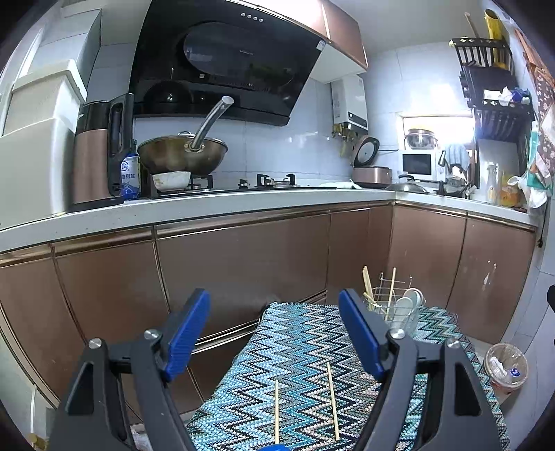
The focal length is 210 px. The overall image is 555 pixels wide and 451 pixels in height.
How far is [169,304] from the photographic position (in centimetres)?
44.9

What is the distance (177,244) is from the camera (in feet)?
1.452

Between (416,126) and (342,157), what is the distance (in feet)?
2.440

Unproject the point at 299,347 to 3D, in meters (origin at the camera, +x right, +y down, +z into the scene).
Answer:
(0.059, 0.271, 0.454)

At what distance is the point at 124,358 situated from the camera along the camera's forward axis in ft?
0.207

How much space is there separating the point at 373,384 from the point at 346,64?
159.5cm

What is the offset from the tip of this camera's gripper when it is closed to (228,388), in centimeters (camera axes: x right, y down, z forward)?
(-9.1, 26.8, 20.0)

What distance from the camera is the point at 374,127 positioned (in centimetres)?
157.4

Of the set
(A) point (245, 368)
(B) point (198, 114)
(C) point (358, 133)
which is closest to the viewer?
(A) point (245, 368)

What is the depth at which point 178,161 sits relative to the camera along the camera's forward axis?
0.575 m

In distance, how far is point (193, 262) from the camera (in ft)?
1.552

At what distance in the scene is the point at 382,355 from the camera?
0.227 feet

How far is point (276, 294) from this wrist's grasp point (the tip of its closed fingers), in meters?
0.549

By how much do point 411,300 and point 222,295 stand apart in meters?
0.466

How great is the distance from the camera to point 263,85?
2.822 ft

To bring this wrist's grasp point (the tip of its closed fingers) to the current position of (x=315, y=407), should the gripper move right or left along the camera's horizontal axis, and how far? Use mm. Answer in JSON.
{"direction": "right", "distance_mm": 74}

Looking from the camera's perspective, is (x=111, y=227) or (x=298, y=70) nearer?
(x=111, y=227)

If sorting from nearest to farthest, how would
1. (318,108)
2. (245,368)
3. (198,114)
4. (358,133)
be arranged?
(245,368) → (198,114) → (318,108) → (358,133)

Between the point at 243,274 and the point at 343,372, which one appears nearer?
the point at 343,372

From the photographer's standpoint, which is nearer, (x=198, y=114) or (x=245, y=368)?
(x=245, y=368)

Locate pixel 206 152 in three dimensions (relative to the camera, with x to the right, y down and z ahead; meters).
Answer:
(-0.213, -0.251, 0.606)

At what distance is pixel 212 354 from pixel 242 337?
10.7 cm

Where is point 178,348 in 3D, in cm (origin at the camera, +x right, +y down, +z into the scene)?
(-4.3, 5.1, 7.8)

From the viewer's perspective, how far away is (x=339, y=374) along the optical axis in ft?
1.175

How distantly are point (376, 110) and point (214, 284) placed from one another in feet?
6.260

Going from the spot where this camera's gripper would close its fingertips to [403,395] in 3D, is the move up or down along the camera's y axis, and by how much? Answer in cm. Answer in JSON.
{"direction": "down", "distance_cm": 1.8}

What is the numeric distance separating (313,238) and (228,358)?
19.05 inches
